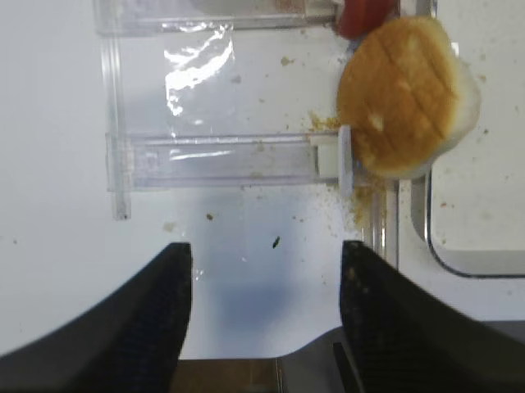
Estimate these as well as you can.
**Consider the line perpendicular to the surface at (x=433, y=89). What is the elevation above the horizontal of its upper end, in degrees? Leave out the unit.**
35

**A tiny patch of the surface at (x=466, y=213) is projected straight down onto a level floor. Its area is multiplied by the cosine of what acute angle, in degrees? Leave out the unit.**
1

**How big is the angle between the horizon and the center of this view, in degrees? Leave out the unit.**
81

